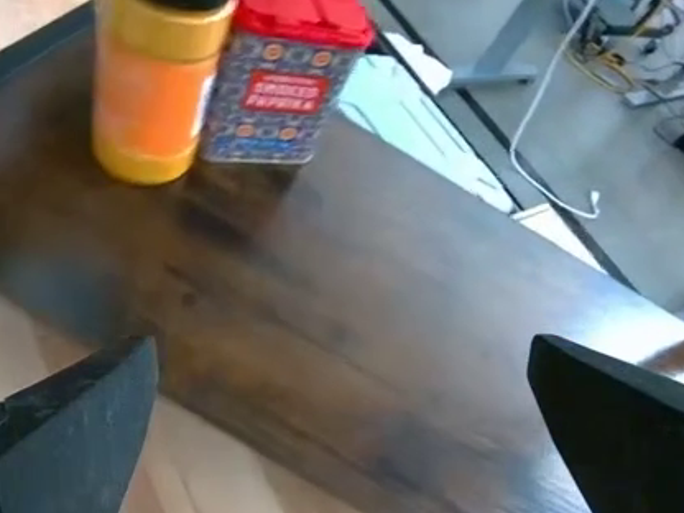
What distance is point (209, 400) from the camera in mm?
199

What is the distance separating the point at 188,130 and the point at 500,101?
233.5cm

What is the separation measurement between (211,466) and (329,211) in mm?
157

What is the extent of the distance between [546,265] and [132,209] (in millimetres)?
235

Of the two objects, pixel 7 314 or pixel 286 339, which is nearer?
pixel 286 339

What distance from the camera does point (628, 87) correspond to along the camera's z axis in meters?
2.965

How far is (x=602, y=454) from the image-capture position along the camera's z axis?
3.46 inches

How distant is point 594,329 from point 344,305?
0.154 m

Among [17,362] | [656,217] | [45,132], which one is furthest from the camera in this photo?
[656,217]

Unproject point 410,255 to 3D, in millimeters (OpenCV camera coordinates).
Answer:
(35, 0, 285)

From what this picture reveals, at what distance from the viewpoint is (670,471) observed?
0.075 m

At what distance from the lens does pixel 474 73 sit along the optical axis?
229.4 centimetres

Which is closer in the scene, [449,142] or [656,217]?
[449,142]

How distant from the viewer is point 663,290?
202.6cm

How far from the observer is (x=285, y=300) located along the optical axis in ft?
0.780

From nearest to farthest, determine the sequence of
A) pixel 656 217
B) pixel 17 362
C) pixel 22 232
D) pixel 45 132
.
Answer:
pixel 22 232 < pixel 45 132 < pixel 17 362 < pixel 656 217

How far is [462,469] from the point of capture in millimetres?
227

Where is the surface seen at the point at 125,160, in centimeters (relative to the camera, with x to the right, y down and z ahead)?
(-9.5, -4.2, 22.8)

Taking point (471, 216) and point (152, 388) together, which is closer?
point (152, 388)

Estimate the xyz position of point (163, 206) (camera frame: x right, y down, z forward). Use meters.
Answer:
(-0.082, -0.023, 0.238)

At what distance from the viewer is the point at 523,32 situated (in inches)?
85.79

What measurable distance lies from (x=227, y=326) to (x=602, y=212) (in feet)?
7.296

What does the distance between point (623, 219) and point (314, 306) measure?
2.255m
